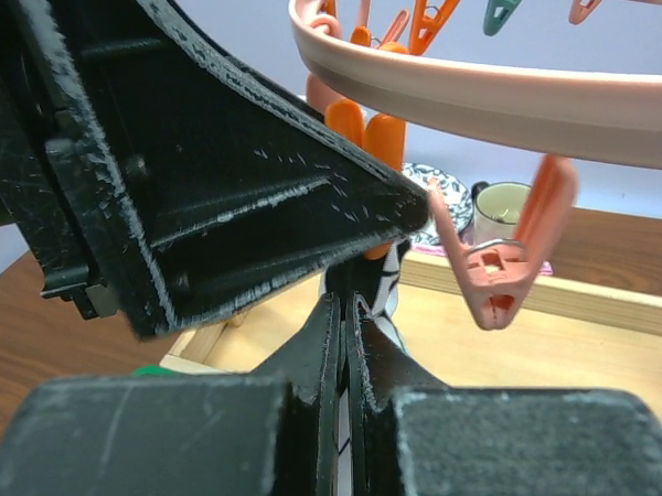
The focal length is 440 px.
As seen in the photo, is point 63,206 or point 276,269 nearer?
point 63,206

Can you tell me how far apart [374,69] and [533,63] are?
1.950 feet

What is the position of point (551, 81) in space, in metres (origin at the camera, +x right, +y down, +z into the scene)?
(0.042, -0.032, 0.081)

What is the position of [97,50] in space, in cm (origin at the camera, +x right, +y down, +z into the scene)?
(-4.5, -3.8, 8.5)

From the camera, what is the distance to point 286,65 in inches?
28.32

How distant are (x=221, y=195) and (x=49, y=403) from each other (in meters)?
0.079

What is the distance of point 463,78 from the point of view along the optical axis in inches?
3.60

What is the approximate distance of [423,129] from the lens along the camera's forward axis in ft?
2.331

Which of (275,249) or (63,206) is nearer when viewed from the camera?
(63,206)

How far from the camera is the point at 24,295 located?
2.058 ft

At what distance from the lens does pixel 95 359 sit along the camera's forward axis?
536mm

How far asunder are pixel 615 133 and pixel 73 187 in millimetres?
107

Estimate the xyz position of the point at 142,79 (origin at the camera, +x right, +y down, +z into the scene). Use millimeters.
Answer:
(-39, -35, 91)

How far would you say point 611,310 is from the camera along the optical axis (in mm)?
481

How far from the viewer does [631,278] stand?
55.2 cm

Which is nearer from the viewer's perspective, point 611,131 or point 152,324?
point 611,131

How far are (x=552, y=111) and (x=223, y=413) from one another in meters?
0.084

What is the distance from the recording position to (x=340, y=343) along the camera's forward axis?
102 mm

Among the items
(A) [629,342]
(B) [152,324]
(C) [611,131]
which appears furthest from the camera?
(A) [629,342]

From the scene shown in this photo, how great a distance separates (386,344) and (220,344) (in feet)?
1.528

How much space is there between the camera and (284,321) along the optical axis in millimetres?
546

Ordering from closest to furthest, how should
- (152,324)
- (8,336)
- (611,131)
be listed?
1. (611,131)
2. (152,324)
3. (8,336)

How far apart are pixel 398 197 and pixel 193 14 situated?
0.732 metres
